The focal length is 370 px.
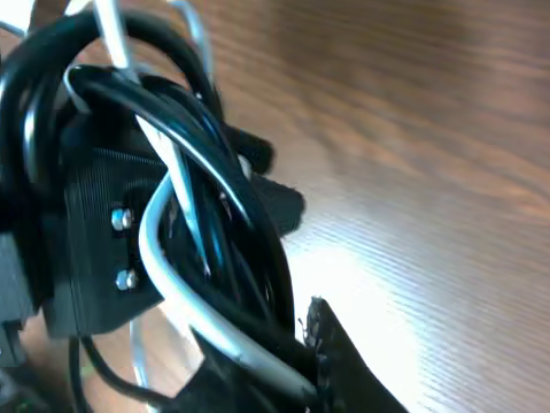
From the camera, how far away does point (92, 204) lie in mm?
105

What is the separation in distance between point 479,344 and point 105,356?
1.220ft

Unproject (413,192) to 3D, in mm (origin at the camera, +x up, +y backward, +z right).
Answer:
(10, -258, 96)

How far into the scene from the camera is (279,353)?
71mm

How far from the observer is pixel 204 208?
0.09 m

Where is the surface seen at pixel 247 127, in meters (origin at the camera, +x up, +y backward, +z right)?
(0.067, -0.314, -0.023)

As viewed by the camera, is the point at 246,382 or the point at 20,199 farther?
the point at 20,199

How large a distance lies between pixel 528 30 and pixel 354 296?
0.21m

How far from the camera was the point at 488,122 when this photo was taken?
23.5 centimetres

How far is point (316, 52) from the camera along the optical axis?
0.28 metres

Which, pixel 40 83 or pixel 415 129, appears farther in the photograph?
pixel 415 129

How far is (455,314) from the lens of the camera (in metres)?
0.25

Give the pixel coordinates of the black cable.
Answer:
(237, 182)

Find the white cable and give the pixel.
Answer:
[168, 275]

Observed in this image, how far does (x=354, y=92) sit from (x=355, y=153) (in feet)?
0.15

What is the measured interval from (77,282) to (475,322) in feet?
0.79

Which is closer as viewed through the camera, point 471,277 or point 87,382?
point 471,277

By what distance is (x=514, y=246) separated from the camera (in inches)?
9.16

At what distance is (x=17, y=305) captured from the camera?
0.10 m
